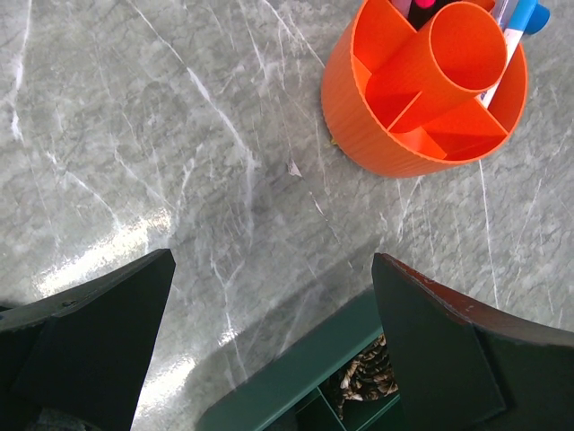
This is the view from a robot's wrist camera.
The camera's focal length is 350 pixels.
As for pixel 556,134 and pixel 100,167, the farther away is pixel 556,134.
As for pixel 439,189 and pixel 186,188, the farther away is pixel 439,189.
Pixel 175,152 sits 0.296 m from the camera.
